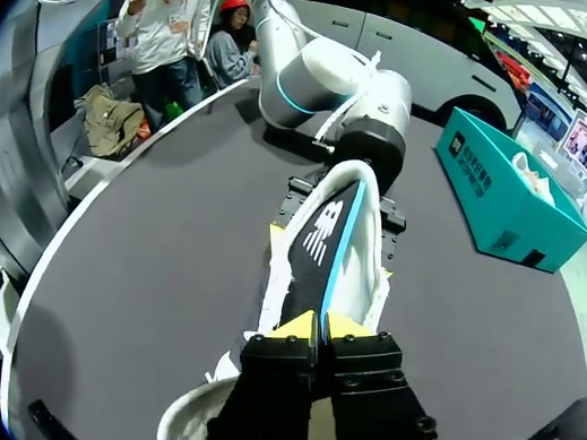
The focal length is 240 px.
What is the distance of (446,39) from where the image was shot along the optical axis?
1.524 meters

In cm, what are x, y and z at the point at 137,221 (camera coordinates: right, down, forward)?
(-21.1, 0.0, 27.4)

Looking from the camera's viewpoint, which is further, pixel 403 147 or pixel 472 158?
pixel 472 158

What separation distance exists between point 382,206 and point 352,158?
61mm

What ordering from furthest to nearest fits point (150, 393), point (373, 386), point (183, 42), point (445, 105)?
point (445, 105) → point (183, 42) → point (150, 393) → point (373, 386)

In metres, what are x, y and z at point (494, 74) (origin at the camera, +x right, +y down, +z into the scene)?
(2.095, -1.626, 1.521)

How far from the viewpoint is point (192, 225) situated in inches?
11.04

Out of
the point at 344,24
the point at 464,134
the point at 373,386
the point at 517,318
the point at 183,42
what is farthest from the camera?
the point at 344,24

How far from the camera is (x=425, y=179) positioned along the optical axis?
1.402ft

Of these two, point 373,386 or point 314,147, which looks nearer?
point 373,386

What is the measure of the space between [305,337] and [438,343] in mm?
208

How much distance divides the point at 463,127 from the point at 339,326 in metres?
0.540

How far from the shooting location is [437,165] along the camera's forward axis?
48.7cm

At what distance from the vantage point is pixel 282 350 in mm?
80

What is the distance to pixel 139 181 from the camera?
0.327 meters

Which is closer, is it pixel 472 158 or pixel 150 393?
pixel 150 393

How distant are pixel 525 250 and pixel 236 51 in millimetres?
1759

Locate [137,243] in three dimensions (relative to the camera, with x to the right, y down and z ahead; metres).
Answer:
(-0.194, 0.028, 0.251)

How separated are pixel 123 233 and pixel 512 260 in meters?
0.619

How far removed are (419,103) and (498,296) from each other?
2.511m

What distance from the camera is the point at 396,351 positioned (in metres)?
0.072

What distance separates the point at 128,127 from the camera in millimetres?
1366

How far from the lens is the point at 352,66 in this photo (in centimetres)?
29.5
